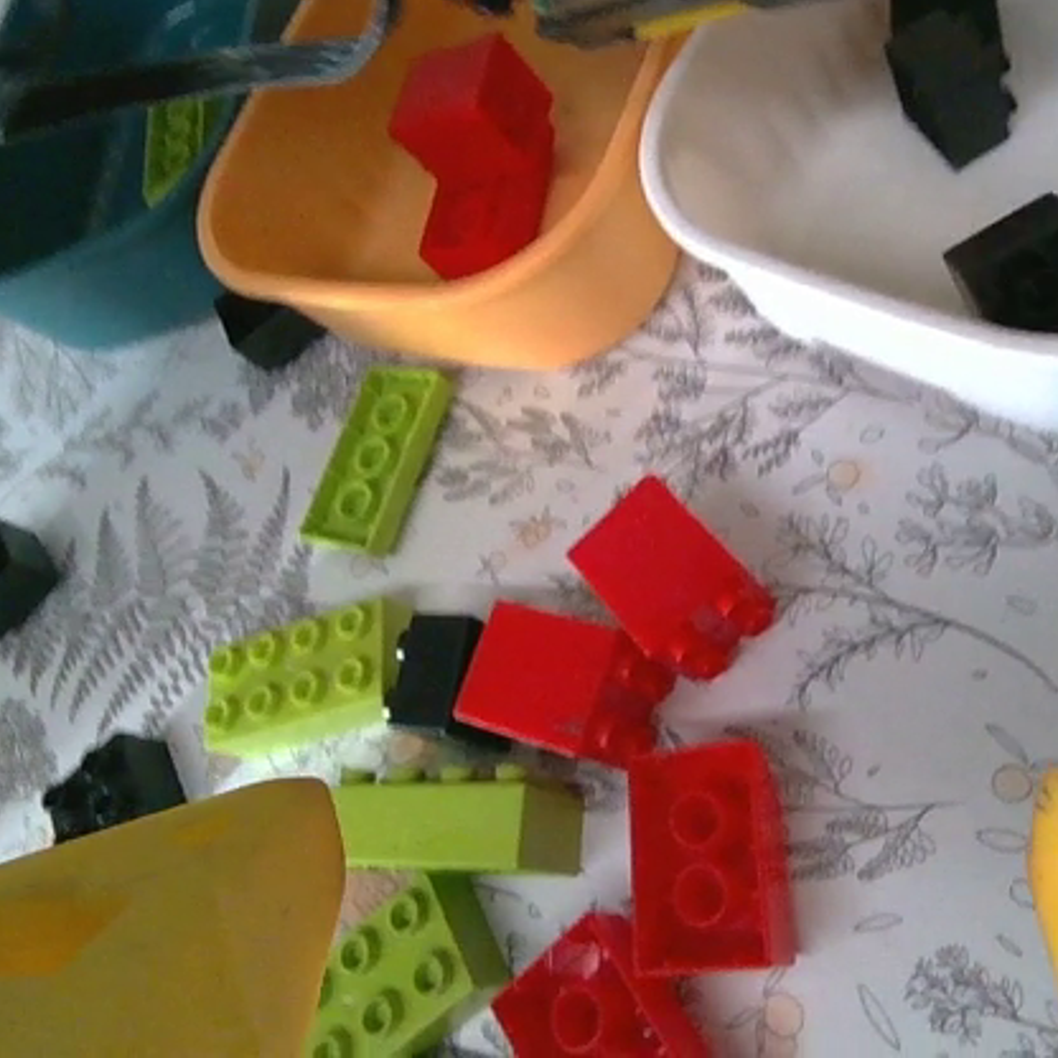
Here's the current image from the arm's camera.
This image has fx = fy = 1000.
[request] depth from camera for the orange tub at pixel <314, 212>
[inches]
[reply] 14.3 in
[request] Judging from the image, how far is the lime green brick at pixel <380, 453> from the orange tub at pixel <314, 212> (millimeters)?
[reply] 100 mm
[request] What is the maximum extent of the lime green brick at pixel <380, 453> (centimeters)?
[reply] 6.4 cm
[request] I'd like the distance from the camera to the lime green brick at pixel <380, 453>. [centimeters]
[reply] 33.2 cm
